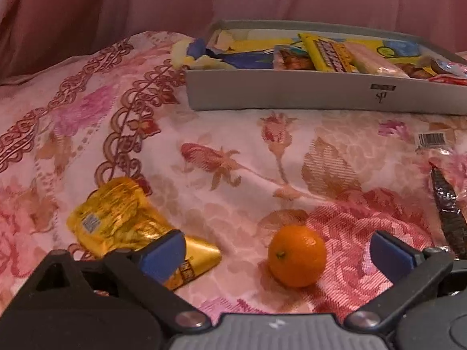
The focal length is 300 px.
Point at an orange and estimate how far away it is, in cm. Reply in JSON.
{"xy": [297, 261], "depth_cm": 16.4}
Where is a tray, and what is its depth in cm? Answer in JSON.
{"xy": [347, 97], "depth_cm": 24.4}
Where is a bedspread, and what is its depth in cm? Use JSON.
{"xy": [236, 159], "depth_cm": 21.8}
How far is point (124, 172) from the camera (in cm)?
20.6
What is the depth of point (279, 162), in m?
0.220
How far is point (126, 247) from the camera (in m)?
0.167
